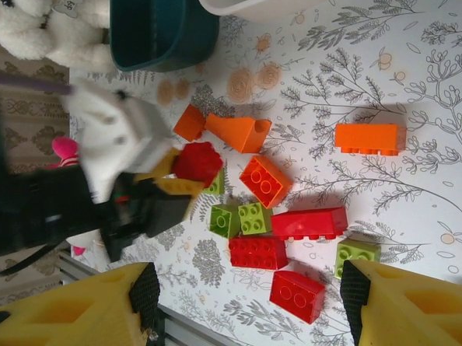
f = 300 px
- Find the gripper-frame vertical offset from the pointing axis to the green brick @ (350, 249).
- Down by 4.2 inches
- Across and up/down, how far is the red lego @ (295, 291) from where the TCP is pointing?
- Right by 1.8 inches and down by 6.5 inches
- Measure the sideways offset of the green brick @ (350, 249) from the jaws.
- Right by 3.5 inches
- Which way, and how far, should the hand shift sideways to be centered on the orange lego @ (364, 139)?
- Right by 3.6 inches
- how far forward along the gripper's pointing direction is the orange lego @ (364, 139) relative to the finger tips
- 5.9 inches
